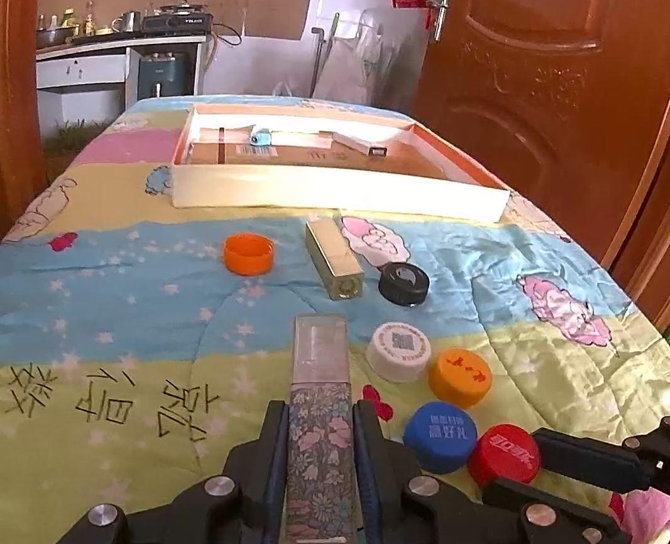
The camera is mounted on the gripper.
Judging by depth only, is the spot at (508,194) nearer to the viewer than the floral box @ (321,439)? no
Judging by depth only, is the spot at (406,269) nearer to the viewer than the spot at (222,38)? yes
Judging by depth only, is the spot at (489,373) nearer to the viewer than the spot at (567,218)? yes
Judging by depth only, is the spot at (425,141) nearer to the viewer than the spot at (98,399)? no
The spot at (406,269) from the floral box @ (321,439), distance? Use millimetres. 143 mm
